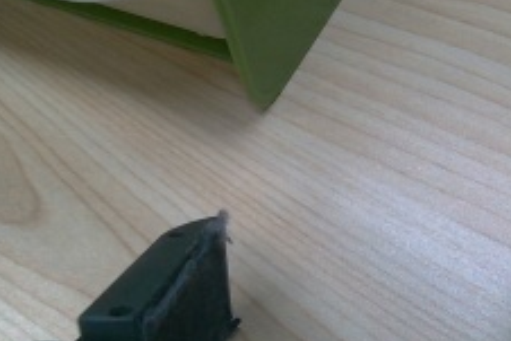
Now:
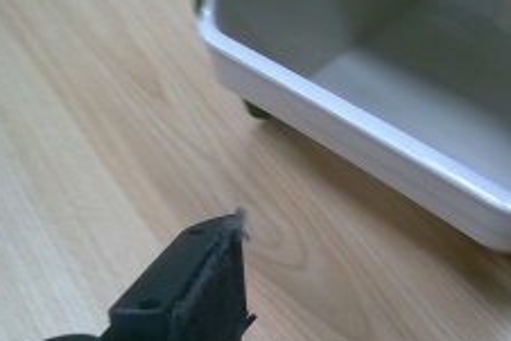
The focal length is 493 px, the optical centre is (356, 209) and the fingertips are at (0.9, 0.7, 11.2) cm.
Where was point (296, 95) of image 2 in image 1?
out of view
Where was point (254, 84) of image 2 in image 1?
out of view
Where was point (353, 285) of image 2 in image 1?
[18, 156]
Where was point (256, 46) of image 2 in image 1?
out of view
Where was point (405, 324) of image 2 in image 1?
[90, 185]
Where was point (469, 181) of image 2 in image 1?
out of view
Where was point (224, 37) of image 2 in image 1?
out of view
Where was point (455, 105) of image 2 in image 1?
out of view
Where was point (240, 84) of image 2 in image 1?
out of view
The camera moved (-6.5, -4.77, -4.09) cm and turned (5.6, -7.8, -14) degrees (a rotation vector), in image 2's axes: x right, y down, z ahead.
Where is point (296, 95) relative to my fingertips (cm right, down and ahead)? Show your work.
Match in image 1: out of view, so can't triangulate
Depth ≈ 15.0 cm
Right of the camera = (x − centre x) × depth / focal length = (296 − 356) × 15.0 / 493 = -1.8 cm
Down from the camera = (y − centre y) × depth / focal length = (95 − 209) × 15.0 / 493 = -3.5 cm
Offset = (right, down, depth) − fingertips = (-1.8, -3.5, 15.0) − (0.9, 0.7, 11.2) = (-2.7, -4.2, 3.8) cm
Between the fingers? no
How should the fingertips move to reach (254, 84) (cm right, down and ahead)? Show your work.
Match in image 1: out of view, so can't triangulate
Depth ≈ 16.1 cm
Right of the camera = (x − centre x) × depth / focal length = (254 − 356) × 16.1 / 493 = -3.3 cm
Down from the camera = (y − centre y) × depth / focal length = (84 − 209) × 16.1 / 493 = -4.1 cm
Offset = (right, down, depth) − fingertips = (-3.3, -4.1, 16.1) − (0.9, 0.7, 11.2) = (-4.2, -4.8, 4.9) cm
Between the fingers? no
